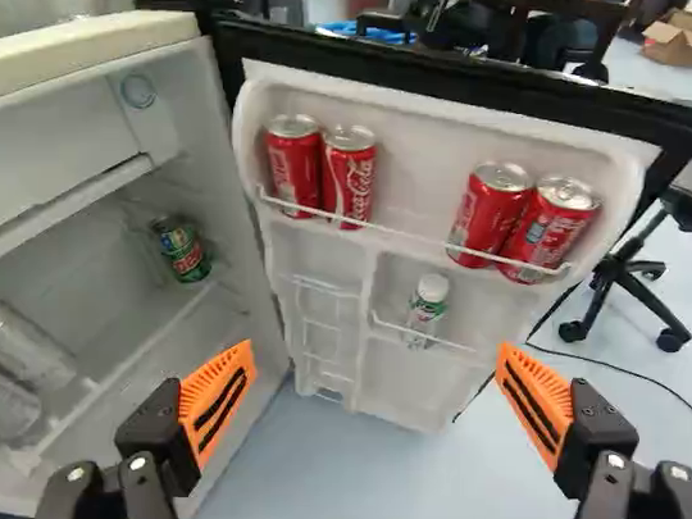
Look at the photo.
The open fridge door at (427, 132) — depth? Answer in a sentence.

The camera is 31.3 centimetres from the open fridge door at (427, 132).

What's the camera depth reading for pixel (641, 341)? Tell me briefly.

Close to 96.7 centimetres.

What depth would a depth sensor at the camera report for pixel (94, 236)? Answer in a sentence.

That's 63.6 centimetres.

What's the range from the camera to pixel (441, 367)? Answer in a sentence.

It's roughly 53.9 centimetres from the lens.

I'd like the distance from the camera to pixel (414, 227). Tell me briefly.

38.5 centimetres, roughly.

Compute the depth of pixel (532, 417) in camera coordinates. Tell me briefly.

Roughly 12.8 centimetres.

